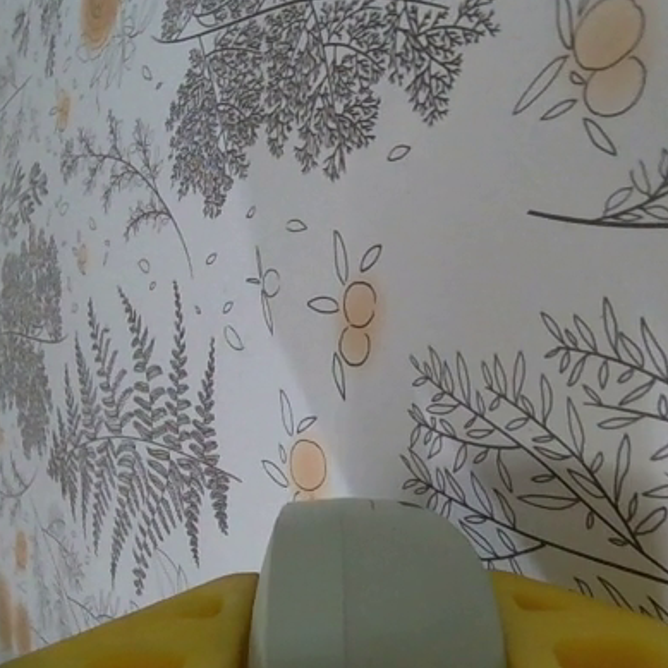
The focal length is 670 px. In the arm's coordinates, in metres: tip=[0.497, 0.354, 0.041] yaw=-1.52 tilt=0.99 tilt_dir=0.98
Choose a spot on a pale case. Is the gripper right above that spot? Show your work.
Pale case: at (371, 627)
Spot straight below the gripper: (475, 579)
Gap right in the picture ≈ 0.016 m (measured parallel to the ground, though from here the point appears left of the landing spot)
Gap up in the picture ≈ 0.004 m
Picture right, in the arm's axes = (cos(yaw), sin(yaw)) = (cos(-1.52), sin(-1.52)) = (0.051, -0.999)
Picture up, in the arm's axes = (-sin(yaw), cos(yaw)) = (0.999, 0.051)
Move = gap right × picture right + gap up × picture up = 0.016 × (0.051, -0.999) + 0.004 × (0.999, 0.051) = (0.005, -0.016) m
New position = tip + move = (0.497, 0.354) + (0.005, -0.016) = (0.502, 0.338) m
Distance to move = √(0.005² + (-0.016)²) = 0.017 m
Lined up (within 0.02 m)? 0.017 < 0.02, so yes
